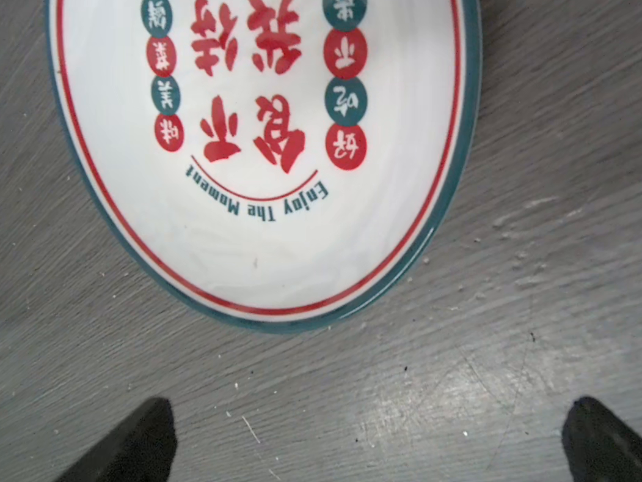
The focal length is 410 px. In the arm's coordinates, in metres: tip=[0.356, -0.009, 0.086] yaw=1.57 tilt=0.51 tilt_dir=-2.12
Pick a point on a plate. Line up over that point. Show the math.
Plate: pixel (266, 14)
Going straight down, the gripper lands at: (463, 282)
Error right in the picture: about -0.077 m
Error up in the picture: about 0.096 m
Picture right, in the arm's axes = (cos(yaw), sin(yaw)) = (cos(1.57), sin(1.57)) = (0.001, 1.000)
Picture up, in the arm's axes = (-sin(yaw), cos(yaw)) = (-1.000, 0.001)
Move = error right * picture right + error up * picture up = -0.077 * (0.001, 1.000) + 0.096 * (-1.000, 0.001) = (-0.096, -0.077) m
Goal = tip + move = (0.356, -0.009) + (-0.096, -0.077) = (0.260, -0.086) m
Distance to move = sqrt((-0.096)^2 + (-0.077)^2) = 0.123 m
Lined up already (within 0.02 m)? 0.123 >= 0.02, so no
